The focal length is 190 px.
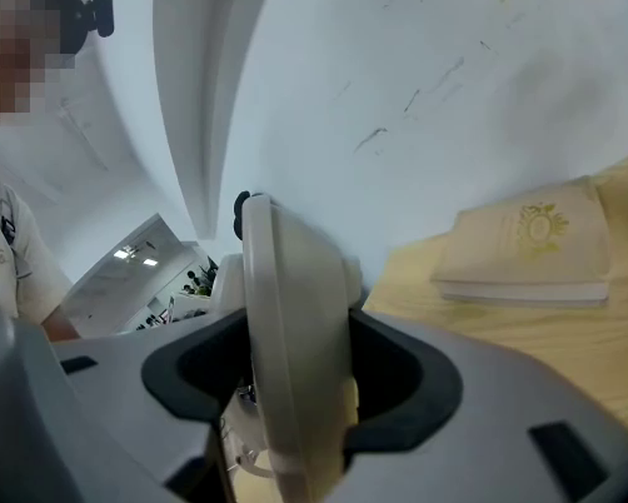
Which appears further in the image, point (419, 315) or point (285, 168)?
point (285, 168)

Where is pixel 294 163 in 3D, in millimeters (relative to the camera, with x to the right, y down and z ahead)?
(-53, -246, 488)

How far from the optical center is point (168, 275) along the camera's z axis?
605.3cm

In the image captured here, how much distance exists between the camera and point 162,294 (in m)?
5.99

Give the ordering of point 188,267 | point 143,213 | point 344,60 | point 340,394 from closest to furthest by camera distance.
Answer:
1. point 340,394
2. point 344,60
3. point 143,213
4. point 188,267

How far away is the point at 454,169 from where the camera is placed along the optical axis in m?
0.27

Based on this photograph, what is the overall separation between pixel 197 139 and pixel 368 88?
76.3cm

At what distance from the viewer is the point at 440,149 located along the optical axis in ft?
0.84

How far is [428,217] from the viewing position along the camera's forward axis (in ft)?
1.20

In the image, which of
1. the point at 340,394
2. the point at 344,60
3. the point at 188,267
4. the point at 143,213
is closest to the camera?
the point at 340,394

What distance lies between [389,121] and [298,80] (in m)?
0.21

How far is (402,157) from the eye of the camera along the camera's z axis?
0.31m

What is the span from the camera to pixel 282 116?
387 mm

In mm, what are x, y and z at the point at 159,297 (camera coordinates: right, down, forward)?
(-5816, 1954, 5975)

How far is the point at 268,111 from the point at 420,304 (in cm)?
54.7

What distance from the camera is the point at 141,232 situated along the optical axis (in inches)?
82.76

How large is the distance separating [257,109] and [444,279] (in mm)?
566

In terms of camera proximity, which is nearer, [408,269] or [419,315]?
[419,315]

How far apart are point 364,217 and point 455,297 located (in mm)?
293

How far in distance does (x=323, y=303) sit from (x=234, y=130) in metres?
0.67

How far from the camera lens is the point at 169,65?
263 millimetres

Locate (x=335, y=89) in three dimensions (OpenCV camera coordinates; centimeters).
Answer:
(4.5, -29.7, 27.2)

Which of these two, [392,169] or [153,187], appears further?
[153,187]
